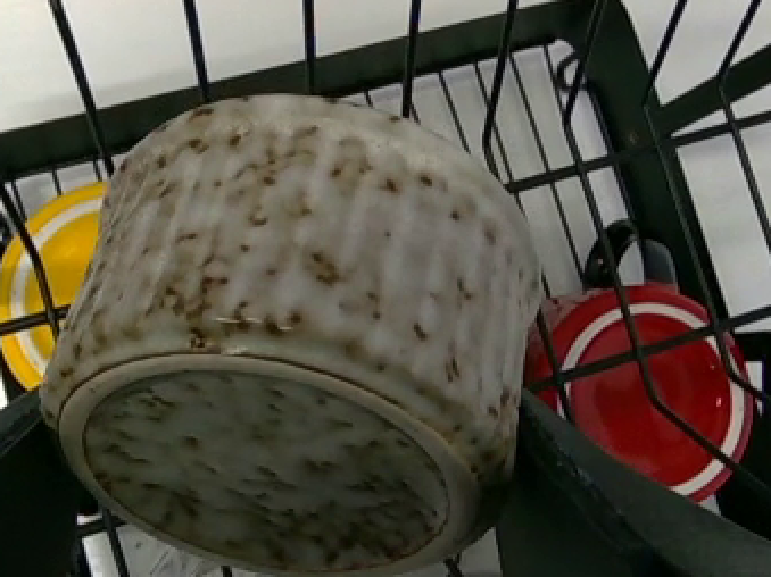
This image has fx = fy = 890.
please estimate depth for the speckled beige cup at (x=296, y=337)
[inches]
3.8 inches

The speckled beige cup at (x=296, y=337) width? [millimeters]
58 millimeters

